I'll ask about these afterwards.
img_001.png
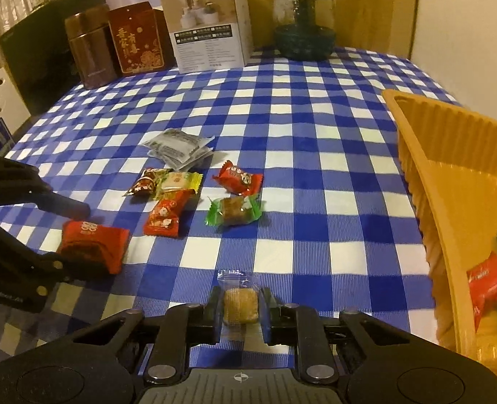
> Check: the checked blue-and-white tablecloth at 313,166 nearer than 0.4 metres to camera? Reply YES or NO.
YES
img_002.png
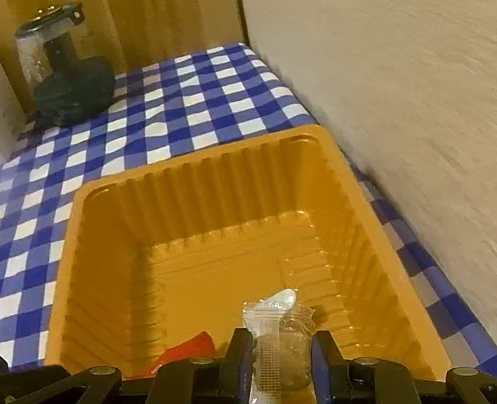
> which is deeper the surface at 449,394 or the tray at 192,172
tray at 192,172
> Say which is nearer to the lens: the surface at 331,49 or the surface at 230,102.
surface at 331,49
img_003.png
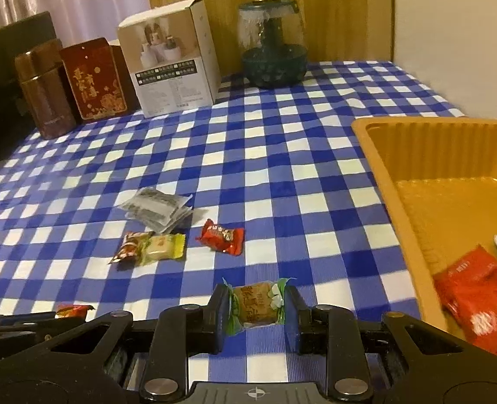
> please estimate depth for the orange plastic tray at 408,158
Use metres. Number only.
0.318
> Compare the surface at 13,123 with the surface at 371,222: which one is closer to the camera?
surface at 371,222
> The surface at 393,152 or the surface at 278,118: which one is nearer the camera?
surface at 393,152
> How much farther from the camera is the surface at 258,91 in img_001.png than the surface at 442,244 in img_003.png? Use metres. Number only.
0.137
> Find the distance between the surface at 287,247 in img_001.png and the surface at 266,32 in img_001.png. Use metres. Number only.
0.551
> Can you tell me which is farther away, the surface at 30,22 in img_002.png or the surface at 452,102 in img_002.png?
surface at 30,22 in img_002.png
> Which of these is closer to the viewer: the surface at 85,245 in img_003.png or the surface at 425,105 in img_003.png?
surface at 85,245 in img_003.png
